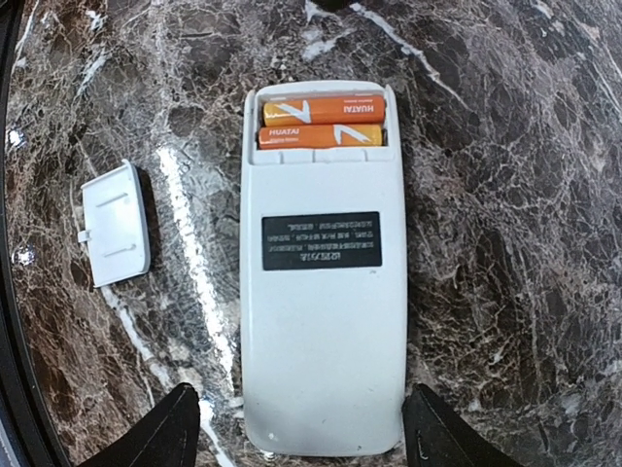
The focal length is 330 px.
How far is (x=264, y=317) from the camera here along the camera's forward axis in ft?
0.33

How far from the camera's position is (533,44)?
0.395 ft

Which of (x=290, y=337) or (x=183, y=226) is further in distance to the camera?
(x=183, y=226)

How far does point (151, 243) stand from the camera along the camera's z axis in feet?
0.42

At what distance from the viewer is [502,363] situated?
0.350ft

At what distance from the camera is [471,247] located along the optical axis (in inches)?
4.48

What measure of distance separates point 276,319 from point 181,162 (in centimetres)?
7.6

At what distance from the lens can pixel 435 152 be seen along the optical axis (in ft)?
0.39

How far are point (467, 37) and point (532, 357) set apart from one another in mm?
143

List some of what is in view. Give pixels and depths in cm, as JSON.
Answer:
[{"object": "cover", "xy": [115, 224], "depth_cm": 12.9}, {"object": "remote", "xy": [323, 321], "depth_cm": 9.9}]

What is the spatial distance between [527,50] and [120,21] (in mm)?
222

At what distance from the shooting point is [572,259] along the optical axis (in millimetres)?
108

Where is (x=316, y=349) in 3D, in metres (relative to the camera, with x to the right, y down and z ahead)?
(0.004, 0.035, 0.099)

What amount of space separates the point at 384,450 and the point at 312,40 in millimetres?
165

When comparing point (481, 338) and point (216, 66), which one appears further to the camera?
point (216, 66)

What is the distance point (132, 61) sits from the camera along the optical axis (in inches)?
5.60

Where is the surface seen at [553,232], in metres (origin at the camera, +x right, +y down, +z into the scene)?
(0.103, -0.001, 0.110)
